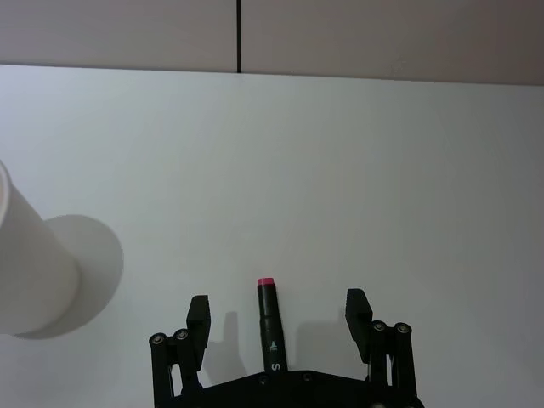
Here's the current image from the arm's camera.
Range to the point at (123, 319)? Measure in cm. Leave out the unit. 24.1
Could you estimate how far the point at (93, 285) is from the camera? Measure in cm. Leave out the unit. 25.0
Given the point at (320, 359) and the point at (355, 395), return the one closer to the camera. point at (355, 395)
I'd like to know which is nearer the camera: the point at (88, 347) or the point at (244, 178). point at (88, 347)
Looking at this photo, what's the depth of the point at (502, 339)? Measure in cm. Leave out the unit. 26.8
